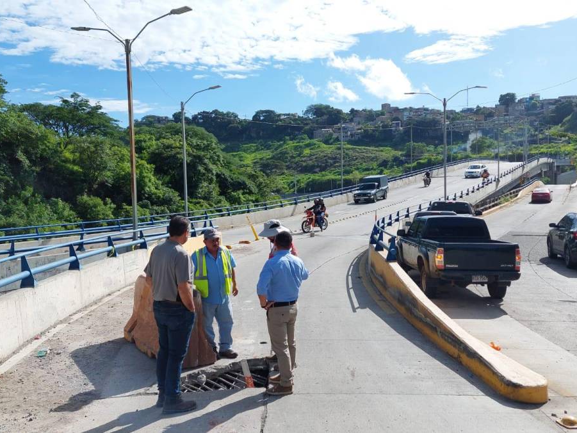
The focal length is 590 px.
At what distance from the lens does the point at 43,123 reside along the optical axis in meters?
52.4

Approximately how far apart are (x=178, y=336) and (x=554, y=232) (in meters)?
17.3

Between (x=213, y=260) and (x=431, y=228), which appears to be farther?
(x=431, y=228)

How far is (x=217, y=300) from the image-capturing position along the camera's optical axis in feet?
23.3

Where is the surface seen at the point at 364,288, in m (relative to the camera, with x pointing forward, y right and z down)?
(13.33, 1.72, 1.64)

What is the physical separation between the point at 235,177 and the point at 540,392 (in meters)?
57.4

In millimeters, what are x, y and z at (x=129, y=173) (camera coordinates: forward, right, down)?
(47991, -12910, -3463)

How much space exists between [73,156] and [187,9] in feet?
92.2

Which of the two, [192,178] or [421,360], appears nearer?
[421,360]

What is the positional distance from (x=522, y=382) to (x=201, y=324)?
361 cm

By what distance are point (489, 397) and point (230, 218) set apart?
106 ft

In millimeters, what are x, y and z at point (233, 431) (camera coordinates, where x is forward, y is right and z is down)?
(5150, -482, 1881)

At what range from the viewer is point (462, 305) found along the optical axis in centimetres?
1243

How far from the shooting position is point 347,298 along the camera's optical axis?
39.5 ft

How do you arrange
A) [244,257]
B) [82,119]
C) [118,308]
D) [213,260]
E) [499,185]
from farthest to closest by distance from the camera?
[499,185] → [82,119] → [244,257] → [118,308] → [213,260]

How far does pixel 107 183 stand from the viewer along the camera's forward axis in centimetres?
4683

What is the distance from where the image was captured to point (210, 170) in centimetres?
5787

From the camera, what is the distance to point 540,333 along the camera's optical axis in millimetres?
9870

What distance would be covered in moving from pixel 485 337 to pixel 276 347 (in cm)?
487

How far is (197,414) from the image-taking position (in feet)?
18.2

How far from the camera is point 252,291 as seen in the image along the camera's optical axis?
12.8 m

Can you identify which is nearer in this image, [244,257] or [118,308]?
[118,308]

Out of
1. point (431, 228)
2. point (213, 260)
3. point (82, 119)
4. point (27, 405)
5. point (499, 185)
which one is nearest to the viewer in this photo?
point (27, 405)
